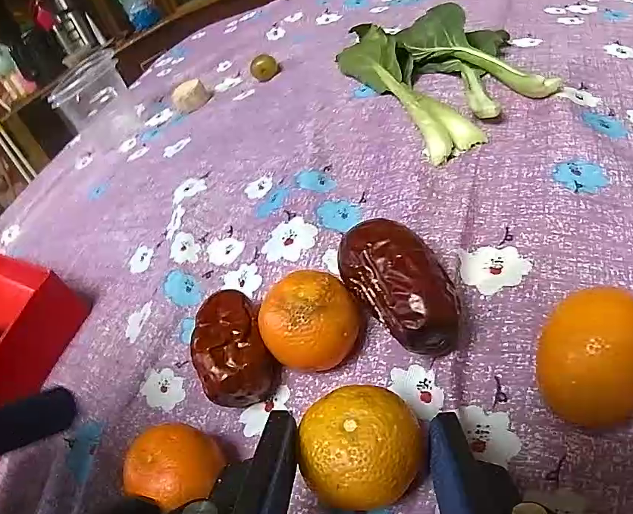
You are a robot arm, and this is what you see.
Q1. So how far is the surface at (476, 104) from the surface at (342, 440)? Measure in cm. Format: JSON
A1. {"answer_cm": 18.1}

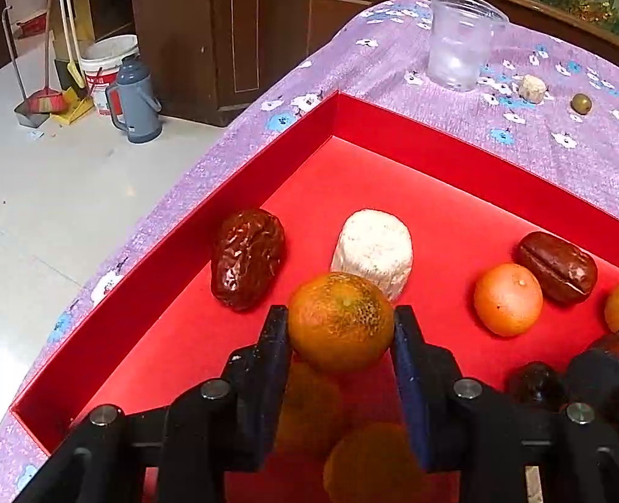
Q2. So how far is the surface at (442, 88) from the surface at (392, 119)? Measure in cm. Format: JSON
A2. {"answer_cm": 14.6}

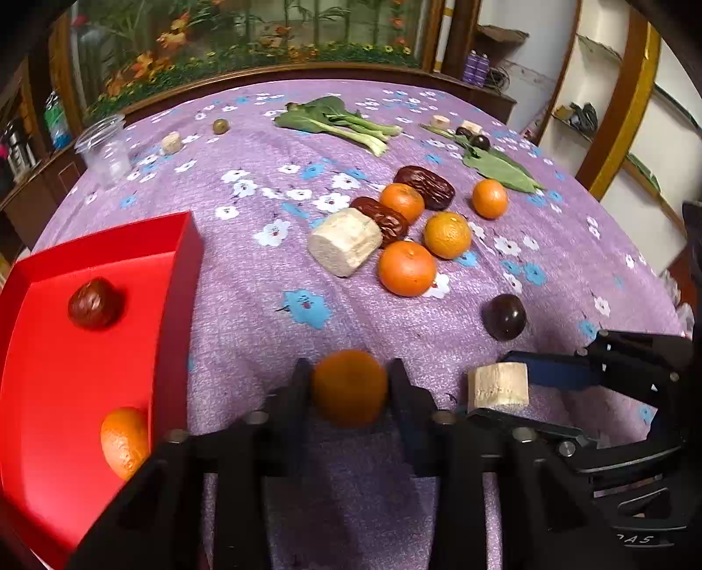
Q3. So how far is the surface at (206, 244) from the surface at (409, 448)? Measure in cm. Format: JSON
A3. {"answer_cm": 17.8}

